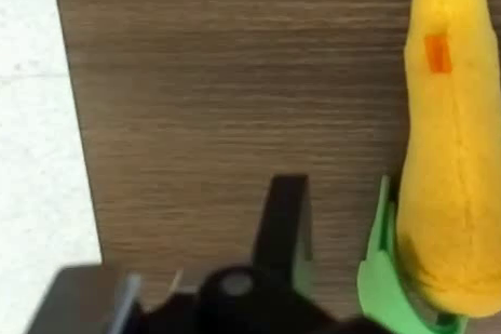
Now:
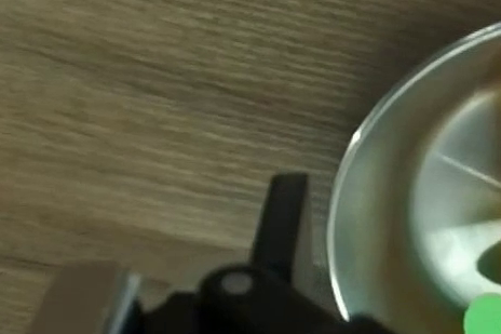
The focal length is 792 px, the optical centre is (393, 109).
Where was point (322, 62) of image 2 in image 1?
out of view
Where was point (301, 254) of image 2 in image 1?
on the gripper
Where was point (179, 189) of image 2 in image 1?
out of view
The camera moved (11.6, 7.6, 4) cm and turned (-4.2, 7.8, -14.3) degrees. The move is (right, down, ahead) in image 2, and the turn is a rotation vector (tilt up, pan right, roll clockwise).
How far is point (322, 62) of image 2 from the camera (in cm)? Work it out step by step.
Match in image 1: out of view, so can't triangulate
Depth ≈ 24.6 cm
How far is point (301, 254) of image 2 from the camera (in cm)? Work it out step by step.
Match in image 1: it moves with the camera, so can't triangulate
Depth ≈ 12.9 cm
